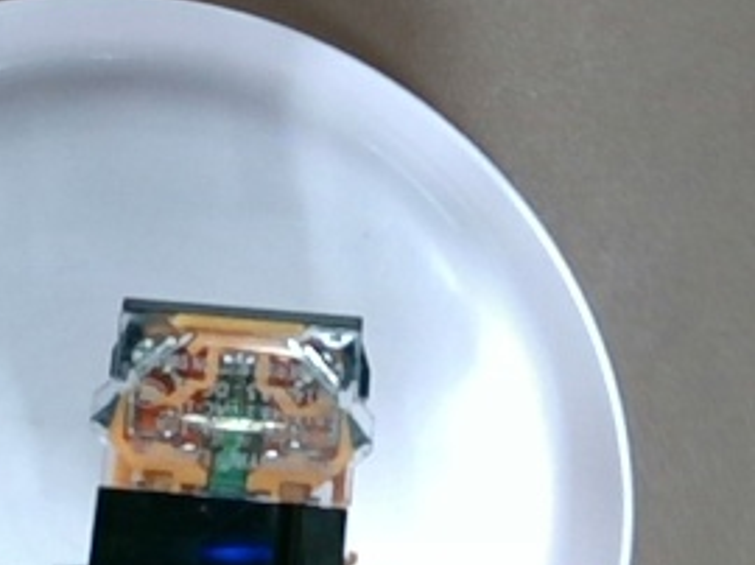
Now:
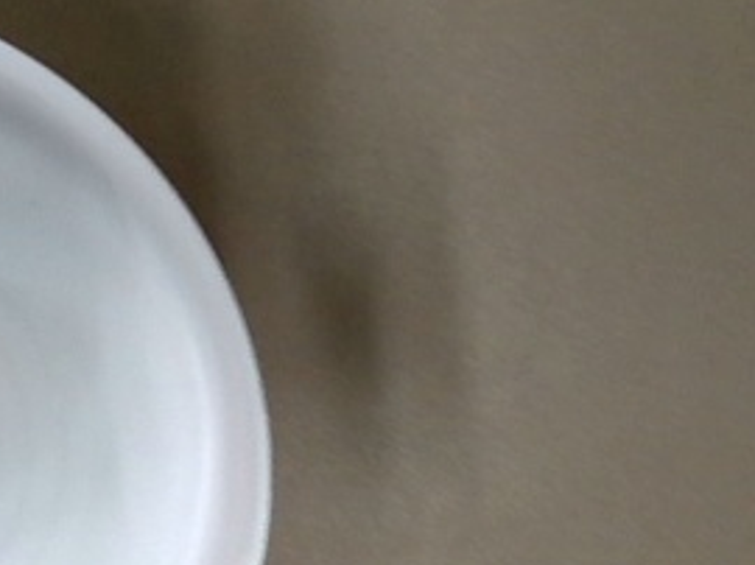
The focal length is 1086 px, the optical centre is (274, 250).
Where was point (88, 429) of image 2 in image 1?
[412, 476]
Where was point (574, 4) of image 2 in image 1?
out of view
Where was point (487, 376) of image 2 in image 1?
out of view
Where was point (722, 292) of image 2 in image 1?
out of view
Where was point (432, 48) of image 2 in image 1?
out of view
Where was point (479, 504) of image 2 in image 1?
out of view
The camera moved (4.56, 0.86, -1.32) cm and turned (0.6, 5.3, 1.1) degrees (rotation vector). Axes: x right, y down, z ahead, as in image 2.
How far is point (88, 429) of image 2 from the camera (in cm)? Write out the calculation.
Match in image 1: (412, 476)
Lens distortion: small
Without the rotation = (412, 476) rotated by (-0.6, -5.3, -1.1) degrees = (315, 484)
Shift in x = 315 − 88 = 227 px
Pixels from centre = 315 − 274 = 41 px
Depth = (focal length × move right − pixels from centre × move ahead) / shift = (1086 × 4.56 − 41 × (-1.32)) / 227 = (4952.16 − (-54.12)) / 227 = 5006.28 / 227 = 22.1 cm
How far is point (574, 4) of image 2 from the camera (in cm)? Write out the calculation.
Match in image 1: out of view, so can't triangulate
Estimated depth ≈ 21.4 cm
